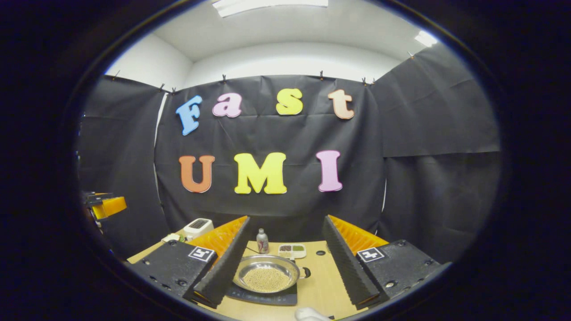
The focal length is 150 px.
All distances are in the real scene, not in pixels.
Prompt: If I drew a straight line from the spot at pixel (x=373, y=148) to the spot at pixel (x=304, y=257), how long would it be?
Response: 92.7 cm

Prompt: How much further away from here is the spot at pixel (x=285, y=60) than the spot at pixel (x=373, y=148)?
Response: 26.6 cm

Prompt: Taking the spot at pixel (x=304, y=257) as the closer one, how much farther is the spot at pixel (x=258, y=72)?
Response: 47.8 cm

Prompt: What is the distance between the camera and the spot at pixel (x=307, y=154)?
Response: 92.9 cm

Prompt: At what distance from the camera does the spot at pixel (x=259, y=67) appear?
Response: 115.2 cm

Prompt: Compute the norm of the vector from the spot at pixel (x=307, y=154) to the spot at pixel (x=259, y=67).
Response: 117.0 cm

